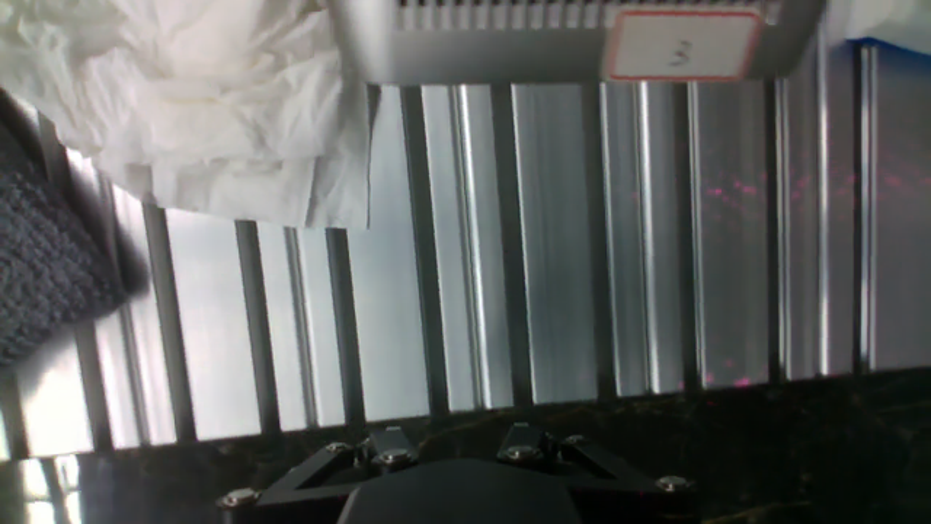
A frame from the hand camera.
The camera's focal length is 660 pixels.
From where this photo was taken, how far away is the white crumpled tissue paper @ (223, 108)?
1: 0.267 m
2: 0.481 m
1

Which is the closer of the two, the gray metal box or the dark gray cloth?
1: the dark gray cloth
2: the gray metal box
2

